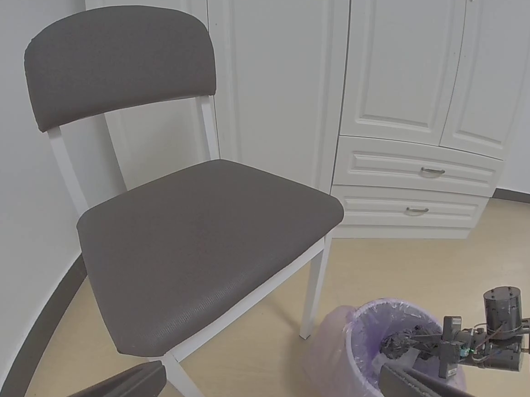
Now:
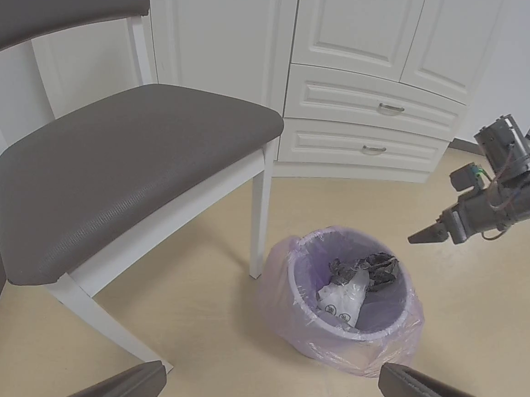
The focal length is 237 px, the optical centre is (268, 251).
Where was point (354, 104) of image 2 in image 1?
[397, 170]
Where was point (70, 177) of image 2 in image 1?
[166, 259]
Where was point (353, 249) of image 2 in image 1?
[404, 320]
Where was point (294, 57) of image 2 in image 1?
[342, 130]
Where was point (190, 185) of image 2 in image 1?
[271, 275]
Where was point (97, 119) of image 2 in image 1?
[177, 197]
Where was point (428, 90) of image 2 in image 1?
[466, 150]
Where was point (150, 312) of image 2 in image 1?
[204, 365]
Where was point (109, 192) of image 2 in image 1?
[207, 281]
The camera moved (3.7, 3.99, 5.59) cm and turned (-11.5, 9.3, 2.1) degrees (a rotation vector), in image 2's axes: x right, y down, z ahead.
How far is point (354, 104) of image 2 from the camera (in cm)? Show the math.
Match in image 1: (397, 170)
Lens distortion: too large to triangulate
Depth ≈ 72.0 cm
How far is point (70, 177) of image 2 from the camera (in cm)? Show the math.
Match in image 1: (166, 259)
Lens distortion: too large to triangulate
Depth ≈ 20.0 cm
